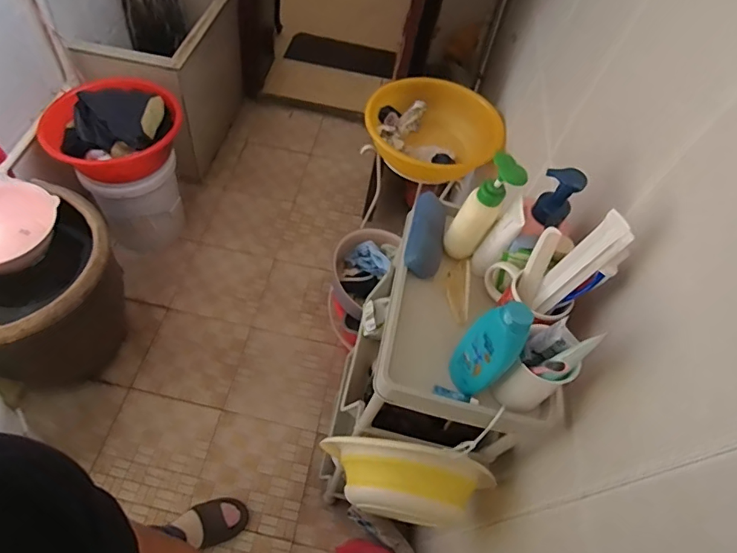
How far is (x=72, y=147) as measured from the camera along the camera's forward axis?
4.387ft

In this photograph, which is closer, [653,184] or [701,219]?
[701,219]

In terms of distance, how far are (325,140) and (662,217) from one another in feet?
6.089

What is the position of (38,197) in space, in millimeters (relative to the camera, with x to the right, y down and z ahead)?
(-917, -220, 1214)

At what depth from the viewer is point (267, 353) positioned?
157.8 centimetres

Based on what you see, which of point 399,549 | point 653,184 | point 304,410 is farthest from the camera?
point 304,410

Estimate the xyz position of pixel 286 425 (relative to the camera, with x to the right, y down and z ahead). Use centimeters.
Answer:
(-26.1, 46.2, 143.0)

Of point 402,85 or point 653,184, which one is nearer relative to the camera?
point 653,184

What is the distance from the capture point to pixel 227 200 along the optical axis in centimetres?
190.4

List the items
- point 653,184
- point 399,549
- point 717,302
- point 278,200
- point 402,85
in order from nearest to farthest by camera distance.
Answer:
point 717,302 < point 653,184 < point 399,549 < point 402,85 < point 278,200

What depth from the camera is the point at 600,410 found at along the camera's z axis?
0.578 m

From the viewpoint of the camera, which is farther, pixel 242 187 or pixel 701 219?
pixel 242 187

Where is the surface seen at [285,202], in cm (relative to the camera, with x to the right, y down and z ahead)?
(-36.0, -31.5, 195.9)

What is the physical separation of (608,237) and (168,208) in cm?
145.4

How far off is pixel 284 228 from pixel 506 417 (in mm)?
1424

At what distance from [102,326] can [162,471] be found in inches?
18.79

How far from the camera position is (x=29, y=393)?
50.95 inches

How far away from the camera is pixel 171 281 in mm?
1654

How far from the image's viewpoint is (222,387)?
146.4 centimetres

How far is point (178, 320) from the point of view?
158.3cm

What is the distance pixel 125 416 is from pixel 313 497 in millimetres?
629

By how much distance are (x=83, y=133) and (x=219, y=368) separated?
829 mm

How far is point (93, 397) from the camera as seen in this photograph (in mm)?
1384
